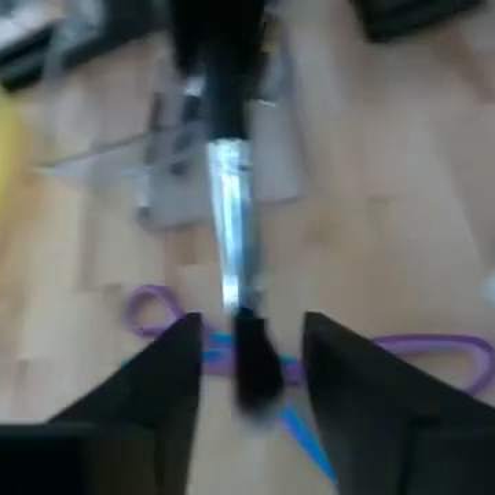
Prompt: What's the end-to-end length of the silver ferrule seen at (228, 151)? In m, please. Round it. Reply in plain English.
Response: The estimated length of the silver ferrule seen at (228, 151) is 0.04 meters.

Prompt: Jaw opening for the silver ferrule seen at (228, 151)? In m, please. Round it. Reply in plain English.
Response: From the image, the width of the silver ferrule seen at (228, 151) is estimated at 0.01 meters.

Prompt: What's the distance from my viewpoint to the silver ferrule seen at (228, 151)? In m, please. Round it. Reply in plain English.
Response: The distance from the camera to the silver ferrule seen at (228, 151) is 0.11 meters.

